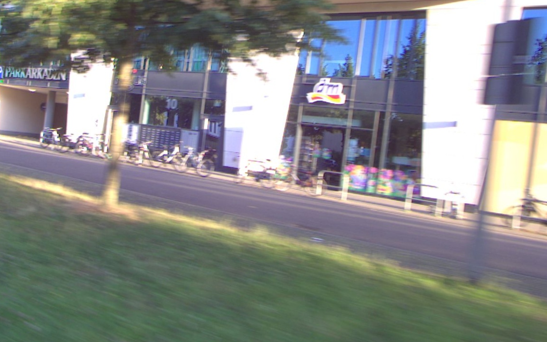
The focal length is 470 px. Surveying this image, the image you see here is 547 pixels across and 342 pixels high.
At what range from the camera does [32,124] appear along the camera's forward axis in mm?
32213

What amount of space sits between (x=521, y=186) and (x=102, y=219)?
1478 centimetres

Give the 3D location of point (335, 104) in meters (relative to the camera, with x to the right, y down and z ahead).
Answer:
(2.41, -2.59, 19.36)

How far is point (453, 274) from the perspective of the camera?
6618 millimetres

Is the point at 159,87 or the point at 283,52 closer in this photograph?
the point at 283,52

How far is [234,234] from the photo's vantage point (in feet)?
22.6

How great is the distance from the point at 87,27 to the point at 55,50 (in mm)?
641

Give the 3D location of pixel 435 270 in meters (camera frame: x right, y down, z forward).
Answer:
(2.30, 1.38, 7.24)

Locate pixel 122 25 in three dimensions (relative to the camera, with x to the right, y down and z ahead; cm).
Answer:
(-234, -216, 699)

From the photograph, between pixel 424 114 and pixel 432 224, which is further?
pixel 424 114

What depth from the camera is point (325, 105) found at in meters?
19.6

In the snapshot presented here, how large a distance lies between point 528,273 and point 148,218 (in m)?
6.31

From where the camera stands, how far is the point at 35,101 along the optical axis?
3217cm

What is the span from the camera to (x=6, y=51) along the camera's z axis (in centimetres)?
637

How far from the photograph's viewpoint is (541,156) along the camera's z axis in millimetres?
16689

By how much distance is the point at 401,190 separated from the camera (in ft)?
60.4

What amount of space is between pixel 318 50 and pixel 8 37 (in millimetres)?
5327

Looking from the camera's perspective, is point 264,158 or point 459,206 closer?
point 459,206

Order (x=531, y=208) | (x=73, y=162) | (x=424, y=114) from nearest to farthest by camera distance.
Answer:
(x=531, y=208) < (x=73, y=162) < (x=424, y=114)

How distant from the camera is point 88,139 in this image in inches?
969

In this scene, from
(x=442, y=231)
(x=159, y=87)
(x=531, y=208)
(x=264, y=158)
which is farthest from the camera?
(x=159, y=87)

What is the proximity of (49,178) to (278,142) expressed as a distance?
10.7 m

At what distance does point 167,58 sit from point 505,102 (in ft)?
16.6
